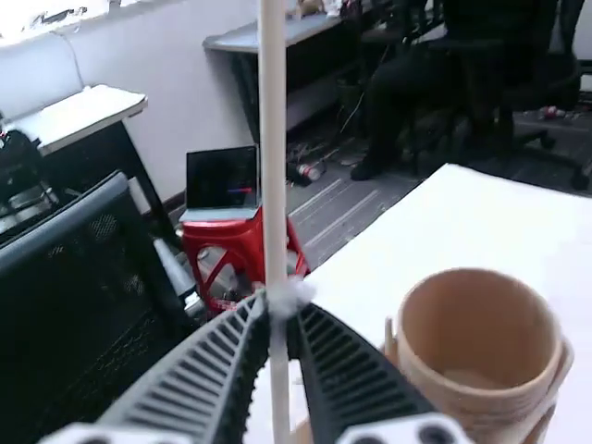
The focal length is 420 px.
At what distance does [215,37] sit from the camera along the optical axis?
201.7cm

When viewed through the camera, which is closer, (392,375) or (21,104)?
(392,375)

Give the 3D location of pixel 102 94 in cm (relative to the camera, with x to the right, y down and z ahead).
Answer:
(-74.8, -49.4, 161.6)

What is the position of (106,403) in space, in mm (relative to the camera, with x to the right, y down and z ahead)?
(-278, 265, 614)

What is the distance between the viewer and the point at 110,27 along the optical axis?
69.41 inches

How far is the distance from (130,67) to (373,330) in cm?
181.2

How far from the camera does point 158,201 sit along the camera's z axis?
5.991ft

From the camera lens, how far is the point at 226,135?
2221mm

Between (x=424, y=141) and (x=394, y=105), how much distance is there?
0.361m

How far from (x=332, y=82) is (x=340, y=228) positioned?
113.6 cm

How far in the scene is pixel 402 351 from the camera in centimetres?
21.3

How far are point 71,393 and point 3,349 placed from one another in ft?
0.533

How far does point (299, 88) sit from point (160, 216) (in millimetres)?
1026

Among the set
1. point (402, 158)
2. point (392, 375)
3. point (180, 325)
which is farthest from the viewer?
point (402, 158)

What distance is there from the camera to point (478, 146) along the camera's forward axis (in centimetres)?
200.9

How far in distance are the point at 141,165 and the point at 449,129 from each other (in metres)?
1.494

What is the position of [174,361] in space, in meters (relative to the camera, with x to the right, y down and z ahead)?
(-0.028, 0.032, 0.096)

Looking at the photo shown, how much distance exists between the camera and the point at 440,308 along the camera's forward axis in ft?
0.814

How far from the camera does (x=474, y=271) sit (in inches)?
9.09

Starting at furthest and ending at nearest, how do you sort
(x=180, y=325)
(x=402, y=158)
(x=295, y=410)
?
(x=402, y=158)
(x=180, y=325)
(x=295, y=410)

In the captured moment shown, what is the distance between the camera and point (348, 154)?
88.12 inches

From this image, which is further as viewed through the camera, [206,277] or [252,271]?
[206,277]
